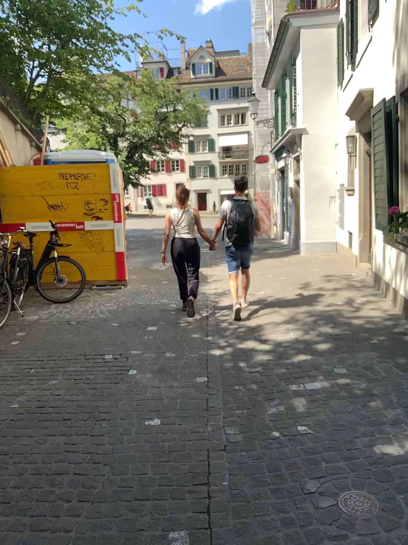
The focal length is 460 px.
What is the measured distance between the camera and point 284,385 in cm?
352

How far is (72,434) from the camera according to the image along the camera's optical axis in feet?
9.51

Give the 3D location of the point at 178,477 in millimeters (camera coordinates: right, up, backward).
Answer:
(-141, -1100, -2441)

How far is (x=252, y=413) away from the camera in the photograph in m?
3.11

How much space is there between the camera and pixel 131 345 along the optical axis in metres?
4.69

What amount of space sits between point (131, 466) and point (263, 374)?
153cm

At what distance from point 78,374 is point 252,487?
2066 millimetres

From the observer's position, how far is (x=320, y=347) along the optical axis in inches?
169

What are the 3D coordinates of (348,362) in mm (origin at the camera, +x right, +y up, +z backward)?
(1207, -763, -3832)

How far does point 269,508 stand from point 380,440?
85 centimetres

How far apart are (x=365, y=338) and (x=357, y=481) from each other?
7.41ft

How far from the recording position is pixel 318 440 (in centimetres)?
268

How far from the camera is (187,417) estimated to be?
122 inches

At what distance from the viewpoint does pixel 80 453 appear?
268 cm

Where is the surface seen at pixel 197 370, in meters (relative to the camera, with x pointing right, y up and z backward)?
(-0.06, -0.87, -3.97)

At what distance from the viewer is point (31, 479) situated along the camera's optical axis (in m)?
2.44
